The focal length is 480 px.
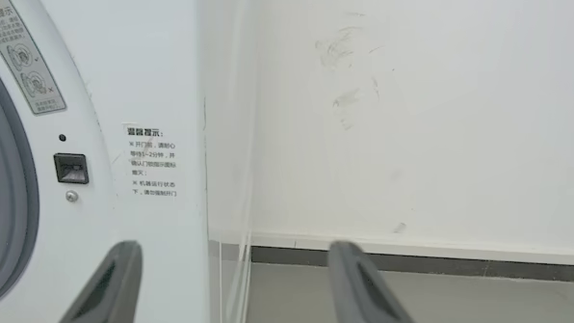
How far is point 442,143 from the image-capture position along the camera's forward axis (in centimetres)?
92.6

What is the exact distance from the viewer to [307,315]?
901 millimetres

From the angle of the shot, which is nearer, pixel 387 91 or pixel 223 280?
pixel 223 280

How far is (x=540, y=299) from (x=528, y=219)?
0.17 meters

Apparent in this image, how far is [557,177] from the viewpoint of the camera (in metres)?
0.94

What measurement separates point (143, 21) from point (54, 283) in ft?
0.77

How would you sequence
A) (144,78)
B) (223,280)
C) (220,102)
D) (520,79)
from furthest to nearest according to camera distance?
(520,79) > (223,280) > (220,102) > (144,78)

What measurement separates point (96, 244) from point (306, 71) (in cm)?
61.0

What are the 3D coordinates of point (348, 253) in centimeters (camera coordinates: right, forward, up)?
(1.3, 10.5, -2.0)

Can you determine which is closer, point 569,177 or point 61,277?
point 61,277

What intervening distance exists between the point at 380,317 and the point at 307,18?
31.86 inches

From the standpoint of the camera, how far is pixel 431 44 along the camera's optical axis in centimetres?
86.2

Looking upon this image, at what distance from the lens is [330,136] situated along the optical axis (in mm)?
932

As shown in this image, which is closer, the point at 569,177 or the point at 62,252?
the point at 62,252

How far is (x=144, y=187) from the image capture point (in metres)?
0.31

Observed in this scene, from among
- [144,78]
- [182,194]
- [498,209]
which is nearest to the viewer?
[144,78]

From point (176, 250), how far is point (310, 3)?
620 mm

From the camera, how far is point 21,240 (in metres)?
0.35

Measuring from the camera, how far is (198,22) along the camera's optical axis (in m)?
0.27

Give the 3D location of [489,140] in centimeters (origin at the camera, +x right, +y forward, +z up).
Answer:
(36.2, 91.9, 3.5)

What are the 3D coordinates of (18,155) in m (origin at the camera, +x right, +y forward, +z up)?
(-0.190, 0.320, 0.006)

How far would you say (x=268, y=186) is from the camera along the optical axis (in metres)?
0.98

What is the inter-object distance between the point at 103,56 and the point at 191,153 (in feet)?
0.25
